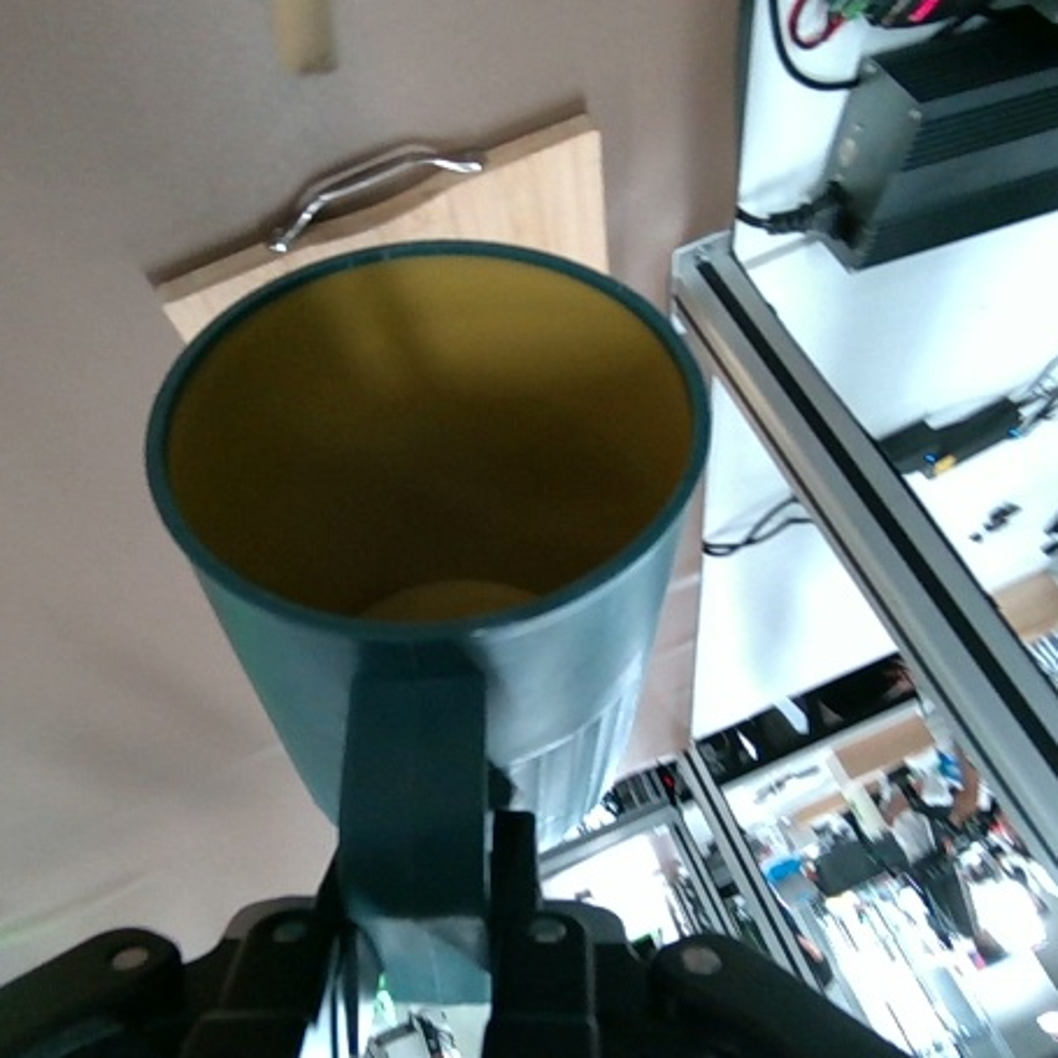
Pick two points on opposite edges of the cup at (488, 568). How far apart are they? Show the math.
True size ≈ 10.5 cm
Opposite edges: (342, 257), (597, 798)
Size in pixels = √((597 - 342)² + (798 - 257)²) = 598 px
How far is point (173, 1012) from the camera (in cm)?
10.8
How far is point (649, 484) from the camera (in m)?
0.155
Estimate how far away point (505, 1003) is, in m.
0.096
